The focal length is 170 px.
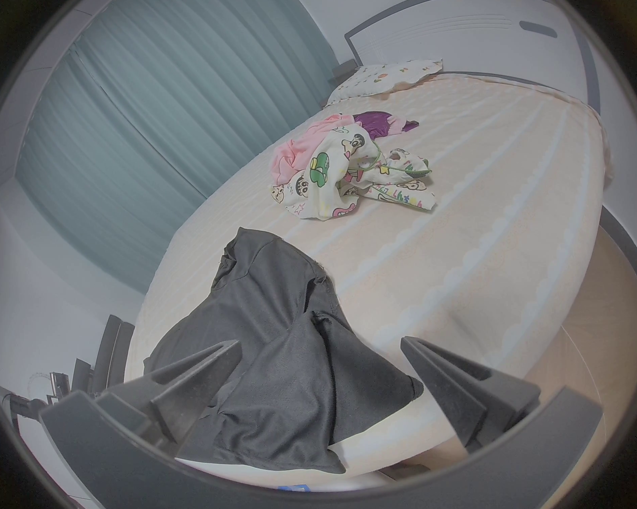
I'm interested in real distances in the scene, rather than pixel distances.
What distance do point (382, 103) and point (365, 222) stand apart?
2.155 ft

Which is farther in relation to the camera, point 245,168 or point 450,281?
point 245,168

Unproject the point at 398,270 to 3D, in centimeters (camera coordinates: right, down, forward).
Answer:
(8.6, 1.7, 17.8)

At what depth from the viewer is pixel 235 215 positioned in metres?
0.526

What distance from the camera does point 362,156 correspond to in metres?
0.216

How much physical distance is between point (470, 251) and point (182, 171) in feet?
5.998

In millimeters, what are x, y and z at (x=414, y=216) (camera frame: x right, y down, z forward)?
(123, -49, 205)

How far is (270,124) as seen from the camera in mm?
1244

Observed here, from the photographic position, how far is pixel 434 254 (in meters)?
0.165

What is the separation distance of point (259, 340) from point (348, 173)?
261mm

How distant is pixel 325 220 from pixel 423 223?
14.7cm

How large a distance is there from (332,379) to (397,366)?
0.057 m

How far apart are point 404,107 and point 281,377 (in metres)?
0.729

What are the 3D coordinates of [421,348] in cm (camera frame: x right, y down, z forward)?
(5.1, 4.6, 7.2)

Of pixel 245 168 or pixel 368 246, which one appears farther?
pixel 245 168

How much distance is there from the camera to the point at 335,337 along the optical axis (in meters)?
0.156

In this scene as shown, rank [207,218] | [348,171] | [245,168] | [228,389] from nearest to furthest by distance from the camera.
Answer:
[228,389] < [348,171] < [207,218] < [245,168]

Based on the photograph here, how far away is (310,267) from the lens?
0.231 meters

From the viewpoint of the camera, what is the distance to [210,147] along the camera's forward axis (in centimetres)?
116.9

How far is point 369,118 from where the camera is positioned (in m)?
0.379

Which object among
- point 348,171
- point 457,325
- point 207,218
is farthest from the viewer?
point 207,218

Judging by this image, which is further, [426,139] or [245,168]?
[245,168]

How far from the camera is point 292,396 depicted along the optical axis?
0.446ft
